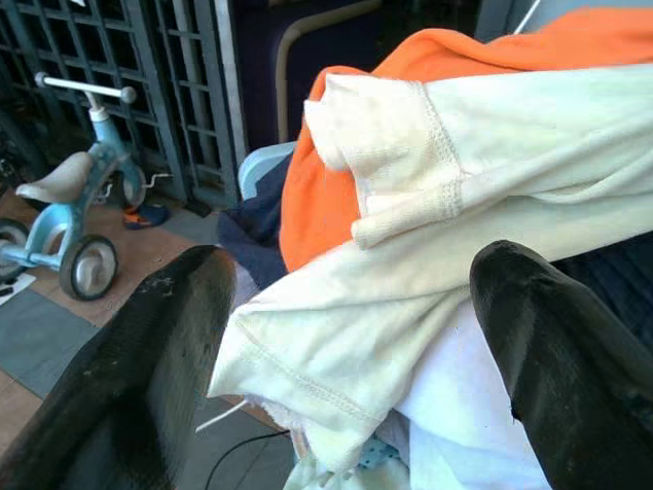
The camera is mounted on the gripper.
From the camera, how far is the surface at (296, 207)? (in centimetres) 24.2 cm
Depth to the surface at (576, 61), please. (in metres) 0.216 m
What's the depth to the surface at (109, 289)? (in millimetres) 1157 mm
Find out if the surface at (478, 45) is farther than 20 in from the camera no
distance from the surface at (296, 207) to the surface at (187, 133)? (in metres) 1.189 m
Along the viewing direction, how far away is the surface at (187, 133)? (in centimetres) 130.8 cm
